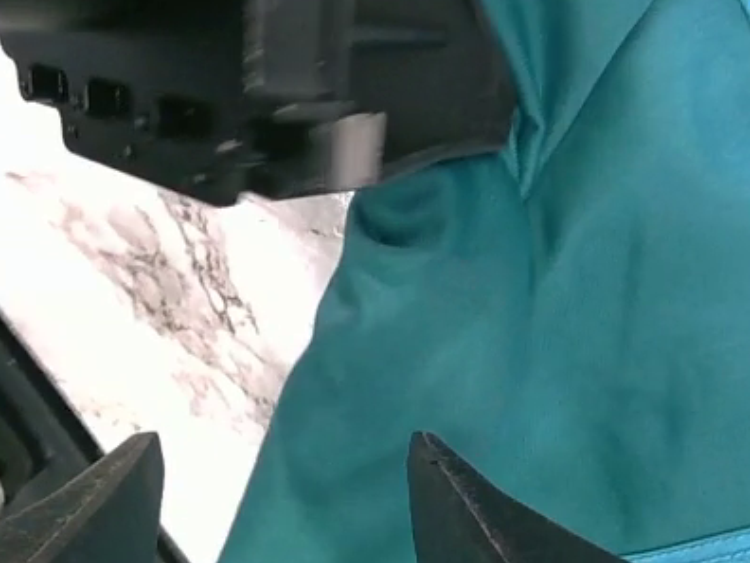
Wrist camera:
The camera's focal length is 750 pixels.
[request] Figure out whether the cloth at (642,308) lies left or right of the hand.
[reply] right
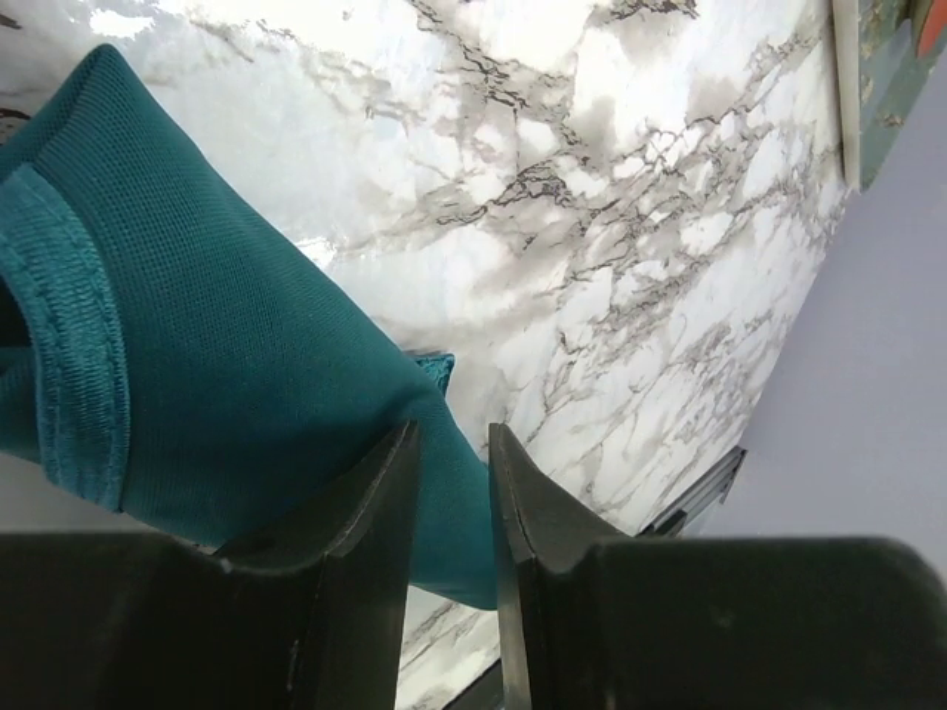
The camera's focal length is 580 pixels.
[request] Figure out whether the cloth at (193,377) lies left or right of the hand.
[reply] left
